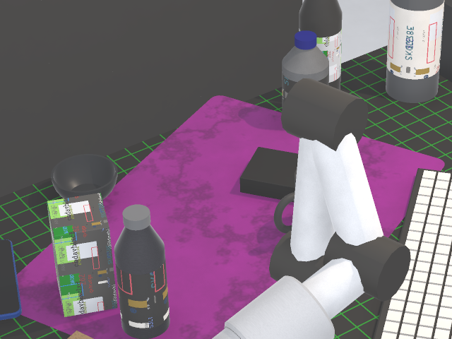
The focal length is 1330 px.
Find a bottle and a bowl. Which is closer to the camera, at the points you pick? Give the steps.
Bottle: at (141, 276), depth ≈ 147.3 cm
Bowl: at (85, 176), depth ≈ 177.6 cm
Comparison: 147.3 < 177.6
Closer: bottle
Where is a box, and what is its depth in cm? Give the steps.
Pixel: (82, 254)
Opposite edges: (75, 196), (91, 311)
Apparent span = √((91 − 75)² + (311 − 196)²) = 116 px
Real span ≈ 13.7 cm
Depth = focal length × real span ÷ apparent span = 1330 × 13.7 ÷ 116 = 157.1 cm
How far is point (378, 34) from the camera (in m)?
3.74
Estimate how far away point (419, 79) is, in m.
1.90
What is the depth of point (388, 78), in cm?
192.6
